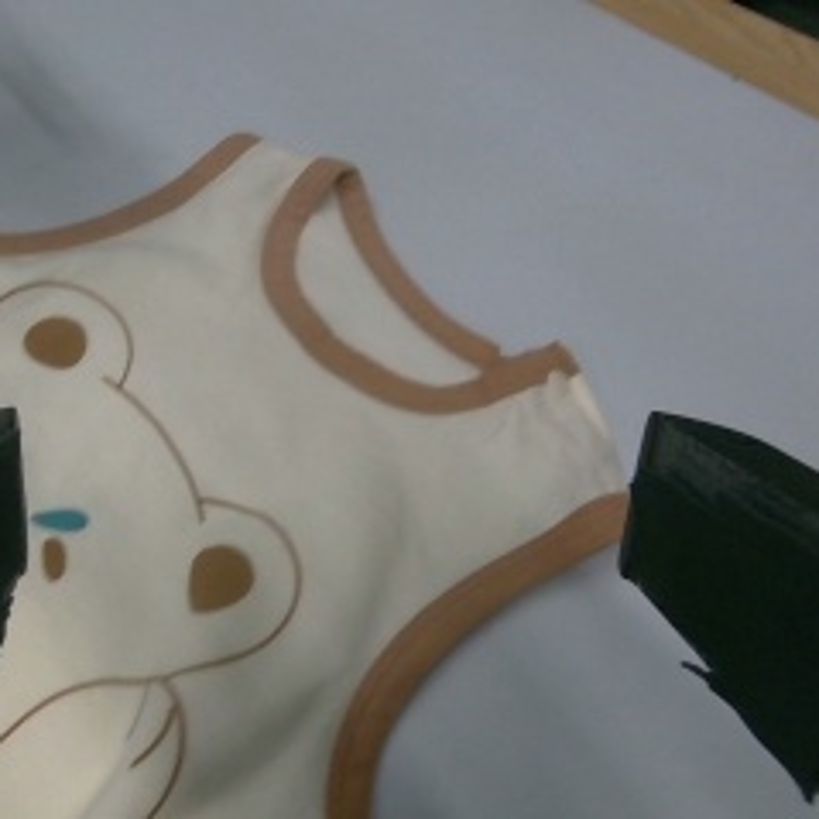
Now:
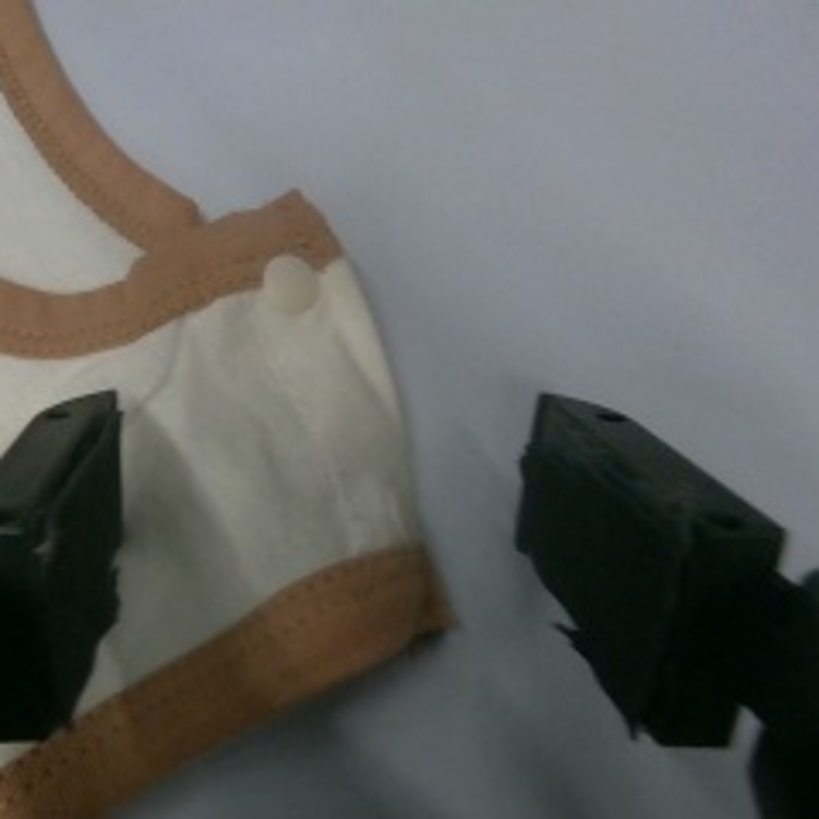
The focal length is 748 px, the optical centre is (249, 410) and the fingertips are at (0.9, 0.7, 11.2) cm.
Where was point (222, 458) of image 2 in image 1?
[539, 458]
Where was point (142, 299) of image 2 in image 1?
[484, 389]
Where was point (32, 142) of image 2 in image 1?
[404, 314]
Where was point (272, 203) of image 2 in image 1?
[546, 346]
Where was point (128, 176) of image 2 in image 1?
[460, 333]
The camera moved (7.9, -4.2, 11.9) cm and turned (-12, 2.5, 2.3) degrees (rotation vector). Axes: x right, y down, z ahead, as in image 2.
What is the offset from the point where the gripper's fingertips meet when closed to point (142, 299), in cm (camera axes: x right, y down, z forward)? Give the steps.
Match in image 1: (484, 389)
Lens distortion: small
With the camera's turn undone = (484, 389) rotated by (12, -2.5, -2.3) degrees = (451, 221)
Disparity in x = 451 − 142 = 309 px
Pixels from centre = 451 − 249 = 202 px
Depth = (focal length × move right − pixels from centre × move ahead) ÷ disparity = (748 × 7.9 − 202 × 11.9) ÷ 309 = (5909.2 − 2403.8) ÷ 309 = 3505.4 ÷ 309 = 11.3 cm
Right of the camera = (x − centre x) × depth ÷ focal length = (142 − 249) × 11.3 ÷ 748 = -1.6 cm
Down from the camera = (y − centre y) × depth ÷ focal length = (299 − 410) × 11.3 ÷ 748 = -1.7 cm
From the fingertips = (right, down, depth) − fingertips = (-1.6, -1.7, 11.3) − (0.9, 0.7, 11.2) = (-2.5, -2.4, 0.1) cm
Between the fingers? no
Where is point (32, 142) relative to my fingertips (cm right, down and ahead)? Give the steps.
Match in image 1: (404, 314)
Lens distortion: small
With the camera's turn undone = (404, 314) rotated by (12, -2.5, -2.3) degrees = (370, 143)
Disparity in x = 370 − 32 = 338 px
Pixels from centre = 370 − 249 = 121 px
Depth = (focal length × move right − pixels from centre × move ahead) ÷ disparity = (748 × 7.9 − 121 × 11.9) ÷ 338 = (5909.2 − 1439.9) ÷ 338 = 4469.3 ÷ 338 = 13.2 cm
Right of the camera = (x − centre x) × depth ÷ focal length = (32 − 249) × 13.2 ÷ 748 = -3.8 cm
Down from the camera = (y − centre y) × depth ÷ focal length = (142 − 410) × 13.2 ÷ 748 = -4.7 cm
From the fingertips = (right, down, depth) − fingertips = (-3.8, -4.7, 13.2) − (0.9, 0.7, 11.2) = (-4.7, -5.4, 2.0) cm
Between the fingers? no
